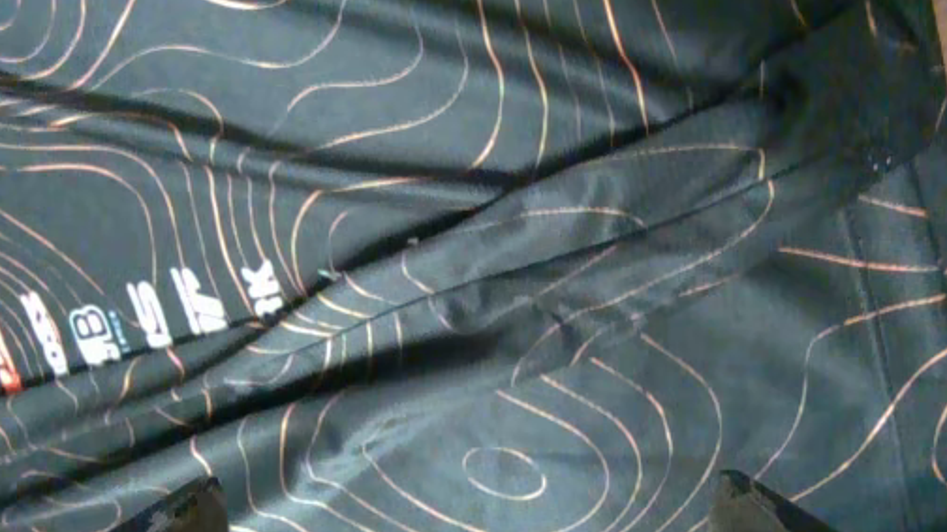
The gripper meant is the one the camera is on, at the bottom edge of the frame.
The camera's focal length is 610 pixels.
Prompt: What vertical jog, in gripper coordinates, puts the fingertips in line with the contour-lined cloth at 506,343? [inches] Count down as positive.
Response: 1

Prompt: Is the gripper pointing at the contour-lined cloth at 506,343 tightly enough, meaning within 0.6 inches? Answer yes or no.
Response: No.

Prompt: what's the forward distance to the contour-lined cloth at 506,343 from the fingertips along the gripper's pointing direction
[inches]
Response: 4

